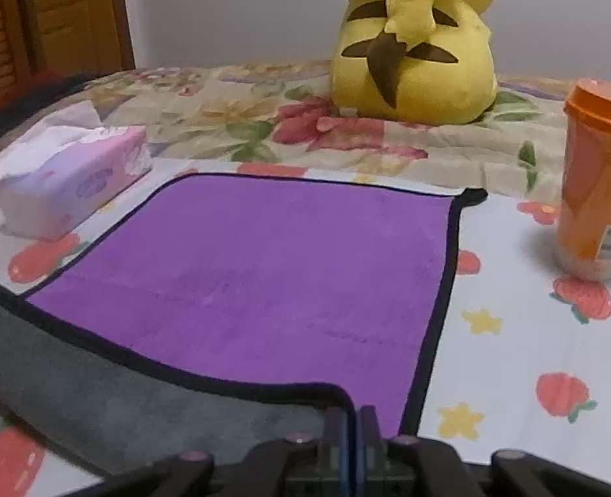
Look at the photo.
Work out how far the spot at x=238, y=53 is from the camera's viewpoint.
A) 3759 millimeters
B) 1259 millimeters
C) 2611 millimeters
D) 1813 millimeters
D
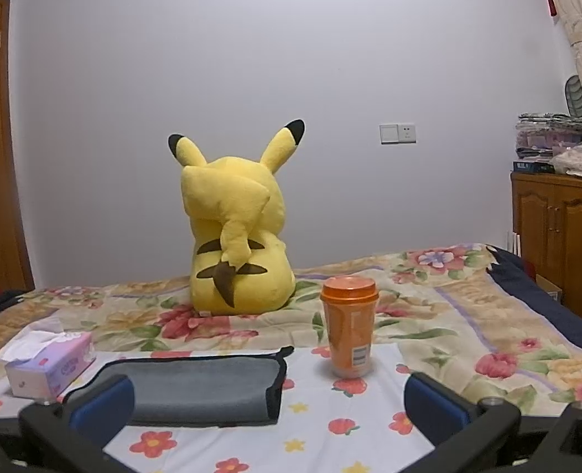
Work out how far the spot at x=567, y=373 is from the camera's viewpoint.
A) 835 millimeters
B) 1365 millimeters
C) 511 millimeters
C
